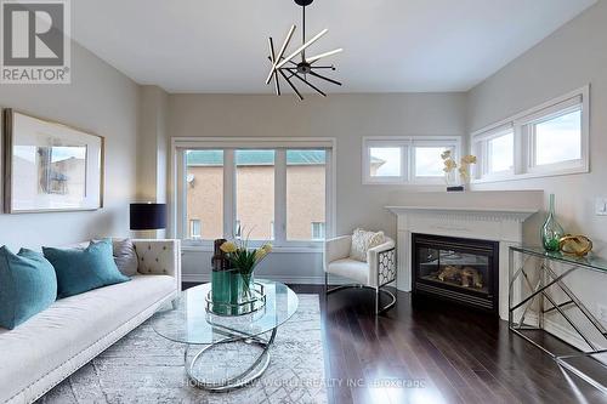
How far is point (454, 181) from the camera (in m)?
4.008
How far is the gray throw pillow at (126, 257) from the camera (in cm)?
286.3
